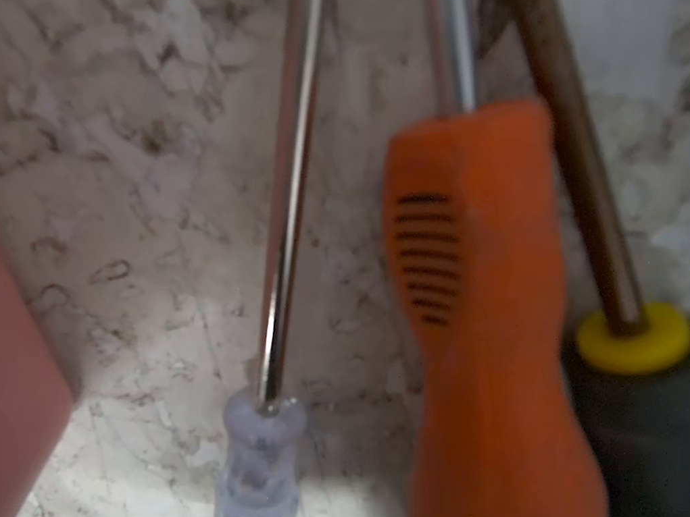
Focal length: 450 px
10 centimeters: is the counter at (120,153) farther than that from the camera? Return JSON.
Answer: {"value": false}
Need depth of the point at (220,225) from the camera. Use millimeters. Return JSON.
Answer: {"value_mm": 76}
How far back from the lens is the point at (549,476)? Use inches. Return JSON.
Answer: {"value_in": 2.5}
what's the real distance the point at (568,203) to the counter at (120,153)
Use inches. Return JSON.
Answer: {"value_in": 2.7}
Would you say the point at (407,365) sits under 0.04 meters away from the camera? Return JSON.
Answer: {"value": false}
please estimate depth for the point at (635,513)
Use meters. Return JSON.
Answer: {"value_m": 0.073}
